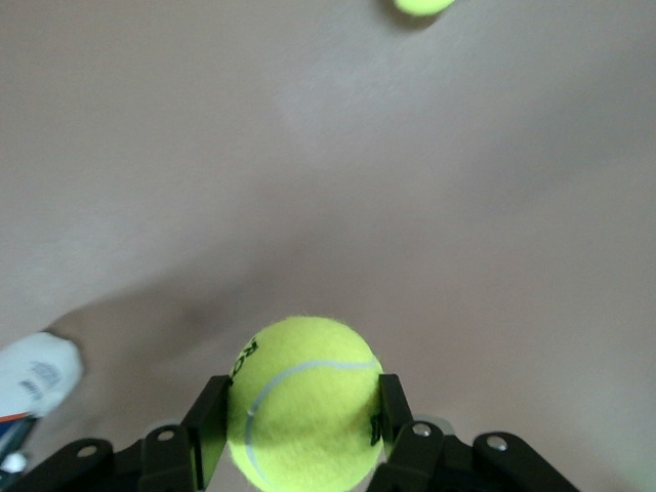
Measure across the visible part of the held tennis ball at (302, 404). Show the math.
True span: about 5.4 cm
Endpoints: (228, 404), (378, 404)
Span in pixels = 378 - 228 = 150 px
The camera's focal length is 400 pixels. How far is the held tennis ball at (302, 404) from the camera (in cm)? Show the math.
Distance = focal length * true span / span in pixels = 400 * 5.4 / 150 = 14.4 cm
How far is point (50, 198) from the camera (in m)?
0.38
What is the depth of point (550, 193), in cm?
38.0
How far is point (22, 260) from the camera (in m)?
0.40
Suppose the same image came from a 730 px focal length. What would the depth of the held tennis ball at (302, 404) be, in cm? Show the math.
Distance = focal length * true span / span in pixels = 730 * 5.4 / 150 = 26.3 cm
